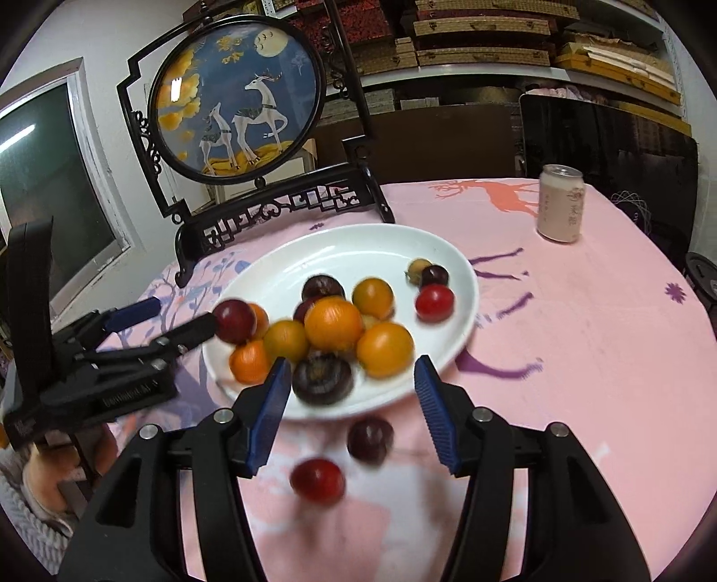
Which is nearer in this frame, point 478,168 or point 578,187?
point 578,187

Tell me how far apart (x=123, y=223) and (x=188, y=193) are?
0.390 m

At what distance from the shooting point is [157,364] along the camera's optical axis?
10.7 centimetres

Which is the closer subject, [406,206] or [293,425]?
[293,425]

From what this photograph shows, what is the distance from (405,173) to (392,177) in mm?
57

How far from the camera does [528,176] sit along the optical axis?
80.6 centimetres

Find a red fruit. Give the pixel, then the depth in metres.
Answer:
[318,481], 0.123 metres

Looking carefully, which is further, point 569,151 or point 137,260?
point 137,260

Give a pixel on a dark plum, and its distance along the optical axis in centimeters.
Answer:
(370, 439), 14.1 centimeters

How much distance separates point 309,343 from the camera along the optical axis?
7.59 inches

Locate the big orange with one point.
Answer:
(334, 323)

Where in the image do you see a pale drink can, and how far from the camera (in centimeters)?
(560, 204), 24.4 centimeters

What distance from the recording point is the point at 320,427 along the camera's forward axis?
17.6 centimetres

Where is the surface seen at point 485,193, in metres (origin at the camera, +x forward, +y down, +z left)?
(0.425, -0.174, -0.230)

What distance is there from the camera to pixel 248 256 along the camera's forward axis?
424mm

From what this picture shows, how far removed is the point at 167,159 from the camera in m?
0.348

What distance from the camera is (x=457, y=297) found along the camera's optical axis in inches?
8.66

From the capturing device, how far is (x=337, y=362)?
7.20 inches

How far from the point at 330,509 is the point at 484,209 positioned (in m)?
0.420

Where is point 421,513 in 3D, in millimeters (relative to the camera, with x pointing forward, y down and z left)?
(115, 125, -38)

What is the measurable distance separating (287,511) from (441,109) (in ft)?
3.759
